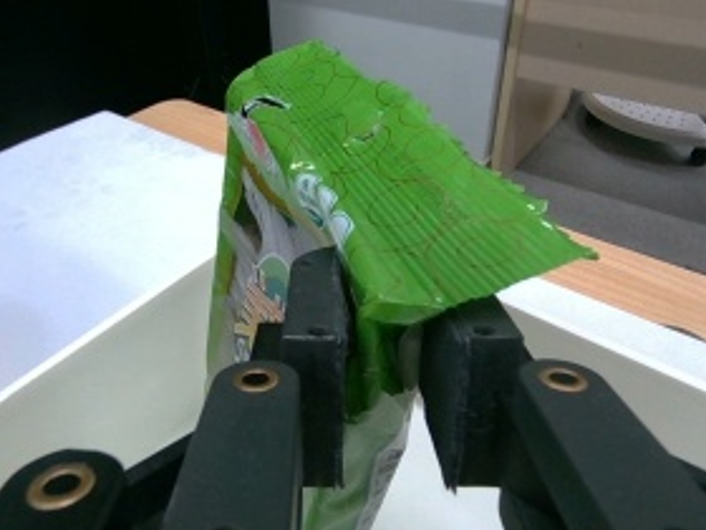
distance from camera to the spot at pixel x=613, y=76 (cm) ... 122
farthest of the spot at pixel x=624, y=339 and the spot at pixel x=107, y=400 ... spot at pixel x=624, y=339
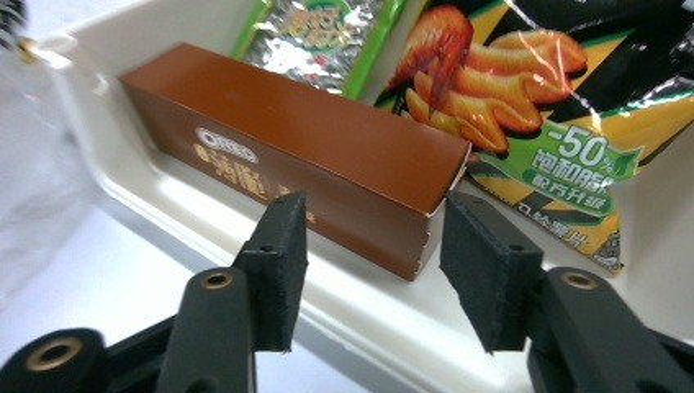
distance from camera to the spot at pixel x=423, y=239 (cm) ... 14
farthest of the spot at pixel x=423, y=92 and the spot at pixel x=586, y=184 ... spot at pixel x=423, y=92
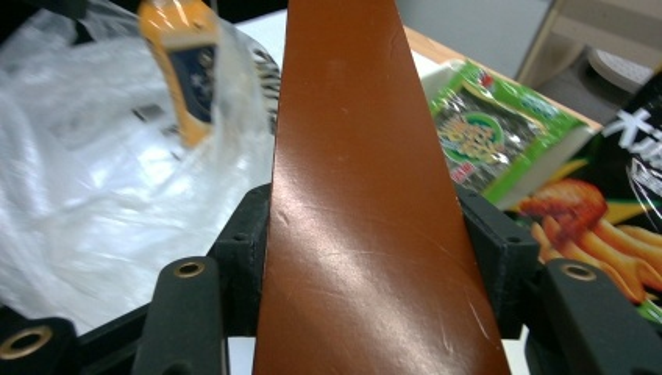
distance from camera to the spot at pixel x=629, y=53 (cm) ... 111
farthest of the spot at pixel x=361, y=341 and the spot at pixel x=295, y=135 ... spot at pixel x=295, y=135
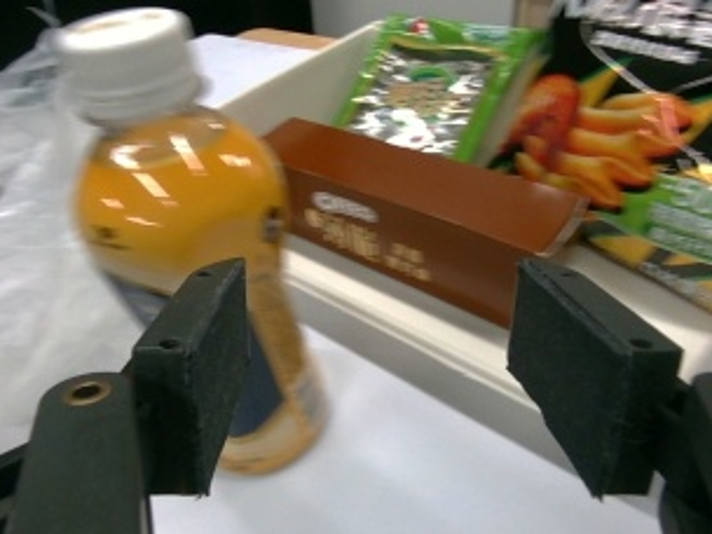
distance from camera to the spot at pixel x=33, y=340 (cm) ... 22
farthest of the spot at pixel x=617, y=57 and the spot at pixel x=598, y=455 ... spot at pixel x=617, y=57
